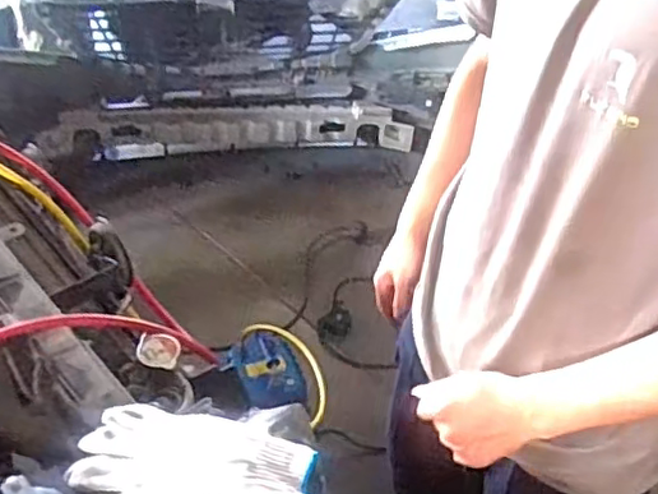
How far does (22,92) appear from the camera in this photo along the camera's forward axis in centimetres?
205.4

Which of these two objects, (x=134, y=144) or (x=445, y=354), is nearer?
(x=445, y=354)

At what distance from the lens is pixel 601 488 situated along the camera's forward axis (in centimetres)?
73.9

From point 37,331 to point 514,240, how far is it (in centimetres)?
46.7

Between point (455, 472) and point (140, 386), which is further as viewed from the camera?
point (455, 472)

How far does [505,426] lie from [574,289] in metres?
0.144

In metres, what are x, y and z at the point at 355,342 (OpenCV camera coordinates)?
(0.068, 0.247, 1.923)

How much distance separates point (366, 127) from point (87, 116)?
0.829m

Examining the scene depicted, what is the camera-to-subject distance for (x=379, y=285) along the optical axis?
3.361ft

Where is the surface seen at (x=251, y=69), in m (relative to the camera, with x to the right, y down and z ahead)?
(-0.229, -0.528, 2.286)

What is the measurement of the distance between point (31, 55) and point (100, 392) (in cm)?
160.8

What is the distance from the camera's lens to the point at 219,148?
7.472 feet

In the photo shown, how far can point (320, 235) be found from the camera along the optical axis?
87.42 inches

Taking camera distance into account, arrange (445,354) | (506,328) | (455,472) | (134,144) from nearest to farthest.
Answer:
1. (506,328)
2. (445,354)
3. (455,472)
4. (134,144)

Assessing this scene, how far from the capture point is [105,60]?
2.133m

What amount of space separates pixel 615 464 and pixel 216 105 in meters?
1.770

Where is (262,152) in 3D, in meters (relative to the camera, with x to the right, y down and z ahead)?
(-0.203, -0.286, 2.320)

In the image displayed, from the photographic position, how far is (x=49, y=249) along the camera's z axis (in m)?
0.970

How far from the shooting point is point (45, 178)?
1.019m

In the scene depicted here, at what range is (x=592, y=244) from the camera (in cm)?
61.9

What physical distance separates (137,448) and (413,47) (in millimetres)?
1915

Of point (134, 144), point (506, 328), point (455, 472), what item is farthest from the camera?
point (134, 144)
